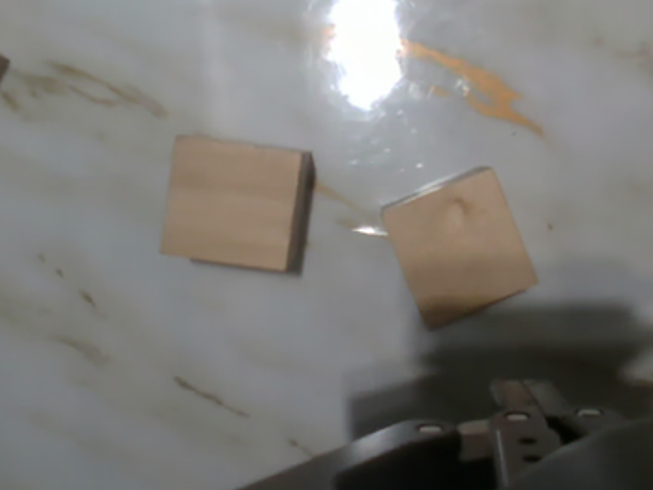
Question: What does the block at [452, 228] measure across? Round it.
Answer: 5 centimeters

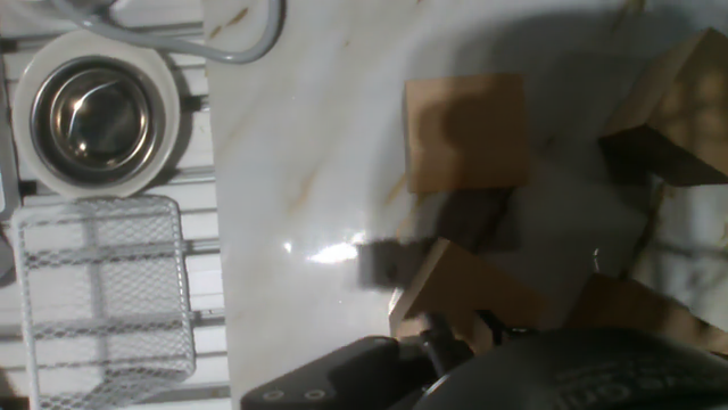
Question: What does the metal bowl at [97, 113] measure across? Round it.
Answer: 8 centimeters

